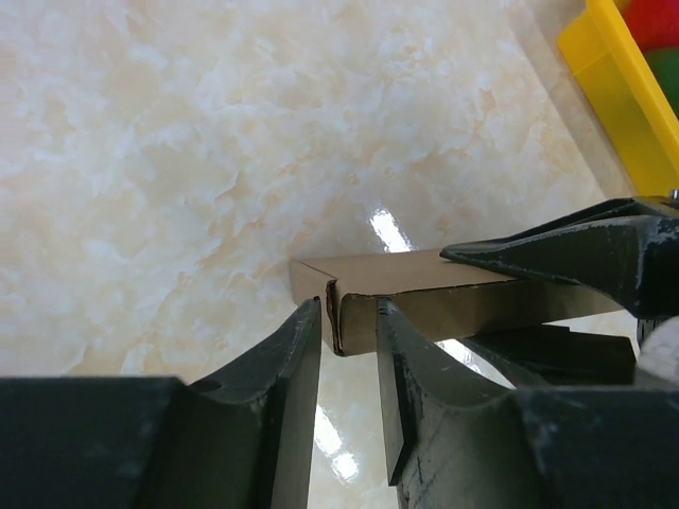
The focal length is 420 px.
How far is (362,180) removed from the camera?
30.9 centimetres

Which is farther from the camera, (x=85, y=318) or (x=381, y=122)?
(x=381, y=122)

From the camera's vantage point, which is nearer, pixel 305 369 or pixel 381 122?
pixel 305 369

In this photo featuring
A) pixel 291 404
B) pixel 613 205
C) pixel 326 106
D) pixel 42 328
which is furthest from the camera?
pixel 326 106

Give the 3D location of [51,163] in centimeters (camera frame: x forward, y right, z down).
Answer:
(26.4, -18.9, -5.9)

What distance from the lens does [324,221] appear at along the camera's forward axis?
11.83 inches

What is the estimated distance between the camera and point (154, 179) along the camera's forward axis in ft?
0.908

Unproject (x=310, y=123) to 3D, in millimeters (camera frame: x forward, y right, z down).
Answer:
(303, -25, -96)

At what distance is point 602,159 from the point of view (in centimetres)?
35.8

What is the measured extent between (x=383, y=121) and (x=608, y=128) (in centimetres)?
20.0

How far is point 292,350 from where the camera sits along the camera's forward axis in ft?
0.313

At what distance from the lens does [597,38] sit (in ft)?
1.033

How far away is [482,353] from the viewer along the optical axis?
0.574 feet

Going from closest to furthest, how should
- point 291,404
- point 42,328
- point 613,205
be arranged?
point 291,404
point 613,205
point 42,328

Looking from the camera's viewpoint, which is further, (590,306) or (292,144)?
(292,144)

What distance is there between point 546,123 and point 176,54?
297 millimetres

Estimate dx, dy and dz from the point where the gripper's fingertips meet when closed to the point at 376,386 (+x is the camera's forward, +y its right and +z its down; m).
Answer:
(0.151, 0.022, 0.076)

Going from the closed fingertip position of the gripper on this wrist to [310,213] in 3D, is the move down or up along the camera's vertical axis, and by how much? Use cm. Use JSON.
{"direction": "up", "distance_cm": 4.9}

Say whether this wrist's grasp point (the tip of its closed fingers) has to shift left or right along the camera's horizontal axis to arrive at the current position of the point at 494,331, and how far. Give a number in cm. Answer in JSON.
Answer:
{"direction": "right", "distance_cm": 6.5}

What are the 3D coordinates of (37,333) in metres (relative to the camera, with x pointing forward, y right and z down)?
(0.255, -0.191, 0.049)

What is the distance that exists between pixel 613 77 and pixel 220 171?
308mm

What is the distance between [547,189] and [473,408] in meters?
0.349

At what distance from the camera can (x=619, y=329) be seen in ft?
1.149

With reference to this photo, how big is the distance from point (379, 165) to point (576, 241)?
0.207 m

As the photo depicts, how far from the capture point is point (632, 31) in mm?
339

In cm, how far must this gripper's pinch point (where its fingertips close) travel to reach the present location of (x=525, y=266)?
6.5

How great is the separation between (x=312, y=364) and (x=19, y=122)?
275 millimetres
